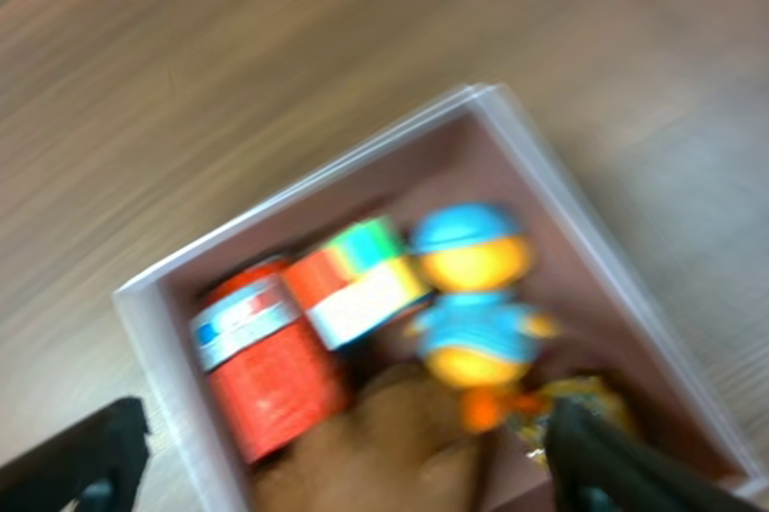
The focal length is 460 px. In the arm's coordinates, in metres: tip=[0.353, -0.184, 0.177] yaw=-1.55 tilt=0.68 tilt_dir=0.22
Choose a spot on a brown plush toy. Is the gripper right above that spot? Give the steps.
Brown plush toy: at (390, 457)
Where the gripper would land: (386, 386)
Offset right in the image ≈ 0.001 m
Offset up in the image ≈ -0.030 m
Image right, in the arm's axes = (cos(yaw), sin(yaw)) = (cos(-1.55), sin(-1.55)) = (0.021, -1.000)
Image up, in the arm's axes = (-sin(yaw), cos(yaw)) = (1.000, 0.021)
Move = offset right * image right + offset up * image up = 0.001 * (0.021, -1.000) + (-0.030) * (1.000, 0.021) = (-0.030, -0.002) m
New position = tip + move = (0.353, -0.184) + (-0.030, -0.002) = (0.323, -0.186) m
Distance to move = sqrt((-0.030)^2 + (-0.002)^2) = 0.030 m
Lined up (within 0.02 m)? 0.030 >= 0.02, so no
